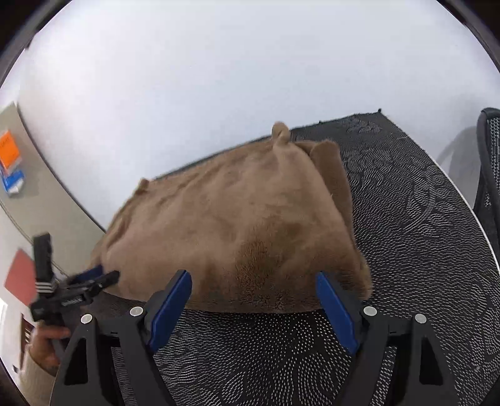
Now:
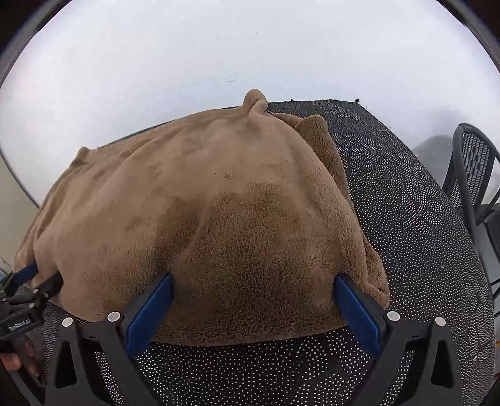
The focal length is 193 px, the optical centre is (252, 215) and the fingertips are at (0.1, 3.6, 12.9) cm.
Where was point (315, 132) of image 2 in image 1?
[323, 158]
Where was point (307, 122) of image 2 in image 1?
[318, 149]
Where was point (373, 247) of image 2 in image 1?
[368, 252]
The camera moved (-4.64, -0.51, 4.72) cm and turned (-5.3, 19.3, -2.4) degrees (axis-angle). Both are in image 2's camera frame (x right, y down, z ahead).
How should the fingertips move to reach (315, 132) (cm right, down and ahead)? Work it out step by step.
In image 1: (323, 158)
Lens distortion: significant, but it mostly cancels in the depth
Without the rotation = (323, 158) rotated by (5.3, -19.3, 2.4) degrees = (259, 144)
Parallax in x = 259 - 315 = -56 px
Pixels from centre = 259 - 252 = 7 px
Depth = (focal length * move right - pixels from centre * move ahead) / parallax = (193 * (-4.64) - 7 * 4.72) / (-56) = (-895.52 - 33.04) / (-56) = -928.56 / (-56) = 16.6 cm
Right of the camera: about 6.1 cm
Down from the camera: about -8.0 cm
Offset = (right, down, depth) - fingertips = (6.1, -8.0, 16.6) - (0.1, 3.6, 12.9) = (6.0, -11.6, 3.7) cm
Would closing now pinch that exact spot? no
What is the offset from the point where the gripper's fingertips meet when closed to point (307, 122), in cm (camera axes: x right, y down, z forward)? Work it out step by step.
In image 1: (318, 149)
Lens distortion: significant, but it mostly cancels in the depth
Without the rotation = (318, 149) rotated by (5.3, -19.3, 2.4) degrees = (255, 134)
Parallax in x = 255 - 307 = -52 px
Pixels from centre = 255 - 252 = 3 px
Depth = (focal length * move right - pixels from centre * move ahead) / parallax = (193 * (-4.64) - 3 * 4.72) / (-52) = (-895.52 - 14.16) / (-52) = -909.68 / (-52) = 17.5 cm
Right of the camera: about 5.6 cm
Down from the camera: about -9.5 cm
Offset = (right, down, depth) - fingertips = (5.6, -9.5, 17.5) - (0.1, 3.6, 12.9) = (5.5, -13.1, 4.6) cm
Would closing now pinch that exact spot? no
